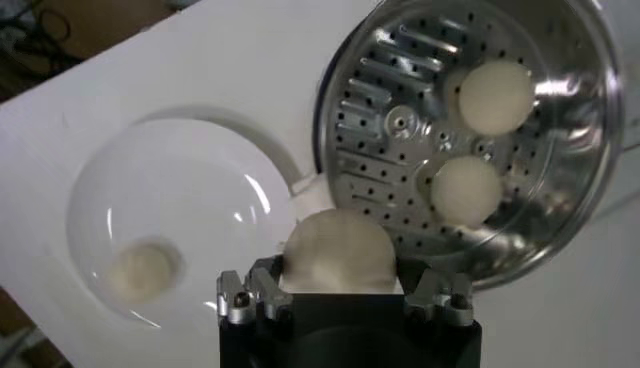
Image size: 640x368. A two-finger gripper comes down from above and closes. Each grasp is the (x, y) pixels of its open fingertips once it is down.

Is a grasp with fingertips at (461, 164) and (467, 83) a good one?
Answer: No

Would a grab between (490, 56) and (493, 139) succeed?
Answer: Yes

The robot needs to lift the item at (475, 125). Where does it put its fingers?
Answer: [[491, 54], [491, 141]]

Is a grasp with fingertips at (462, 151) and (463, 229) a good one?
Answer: Yes

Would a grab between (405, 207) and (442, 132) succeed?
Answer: No

